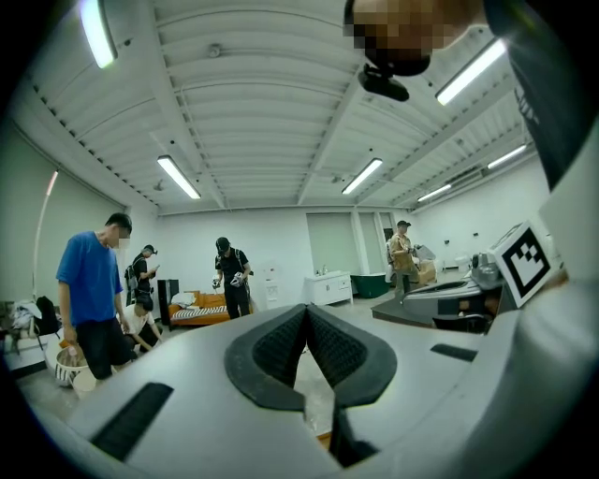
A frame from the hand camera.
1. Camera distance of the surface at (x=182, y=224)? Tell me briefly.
The camera sees the surface at (x=182, y=224) at a depth of 285.7 cm.
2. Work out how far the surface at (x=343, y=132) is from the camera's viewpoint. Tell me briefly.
Looking through the camera, the surface at (x=343, y=132) is about 170.0 cm away.
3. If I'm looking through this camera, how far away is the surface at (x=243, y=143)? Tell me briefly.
The distance from the camera to the surface at (x=243, y=143) is 169.0 cm.
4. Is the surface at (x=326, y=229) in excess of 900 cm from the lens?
No
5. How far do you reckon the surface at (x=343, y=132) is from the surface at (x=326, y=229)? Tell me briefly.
A string stretched from the surface at (x=343, y=132) to the surface at (x=326, y=229) would measure 256.3 cm.
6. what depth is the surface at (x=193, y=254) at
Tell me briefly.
The estimated depth of the surface at (x=193, y=254) from the camera is 281.9 cm.
